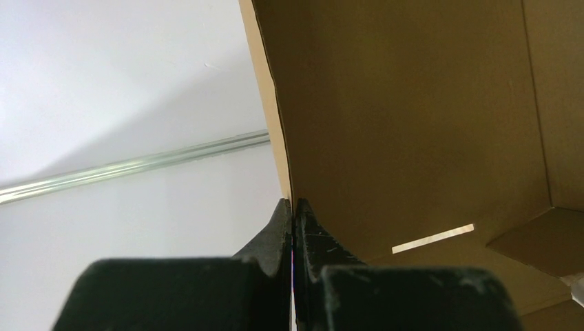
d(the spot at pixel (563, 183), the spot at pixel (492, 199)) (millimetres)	47
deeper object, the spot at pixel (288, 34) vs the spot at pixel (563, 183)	spot at pixel (563, 183)
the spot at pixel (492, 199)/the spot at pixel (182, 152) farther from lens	spot at pixel (182, 152)
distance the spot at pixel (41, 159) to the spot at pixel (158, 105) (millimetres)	343
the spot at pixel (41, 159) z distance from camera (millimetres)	747
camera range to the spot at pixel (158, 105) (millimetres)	712
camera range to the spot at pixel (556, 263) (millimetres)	178
